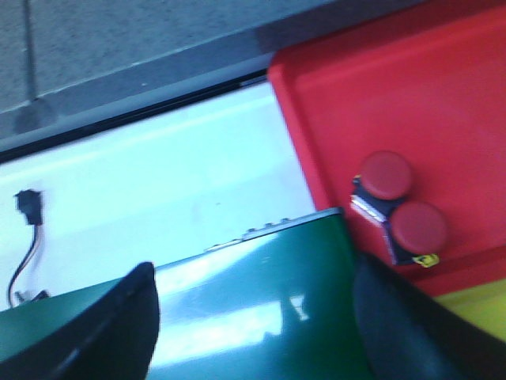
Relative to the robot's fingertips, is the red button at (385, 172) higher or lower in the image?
The red button at (385, 172) is higher in the image.
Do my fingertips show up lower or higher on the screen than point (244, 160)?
The fingertips are lower in the photo.
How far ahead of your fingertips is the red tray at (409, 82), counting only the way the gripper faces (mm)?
300 millimeters in the pointing direction.
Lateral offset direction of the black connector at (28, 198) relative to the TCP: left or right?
Left!
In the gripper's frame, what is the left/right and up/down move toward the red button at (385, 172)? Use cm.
To center the red button at (385, 172) on the tool axis, the gripper moves 9.6 centimeters to the right and 2.5 centimeters down.
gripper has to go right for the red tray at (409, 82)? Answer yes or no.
Yes.
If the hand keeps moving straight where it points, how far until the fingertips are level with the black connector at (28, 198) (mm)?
The black connector at (28, 198) is 277 millimeters ahead.
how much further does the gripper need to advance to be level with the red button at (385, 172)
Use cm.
Around 17.6 centimeters to go.
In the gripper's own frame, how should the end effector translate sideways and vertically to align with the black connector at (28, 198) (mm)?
Shift 236 millimeters to the left and 90 millimeters down.
